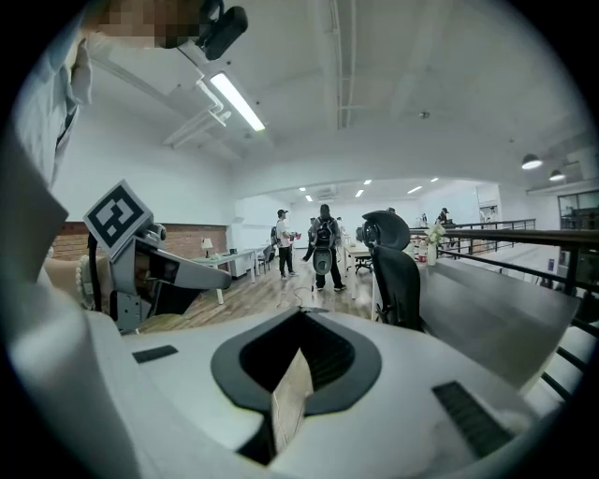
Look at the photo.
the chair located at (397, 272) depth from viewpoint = 0.45 meters
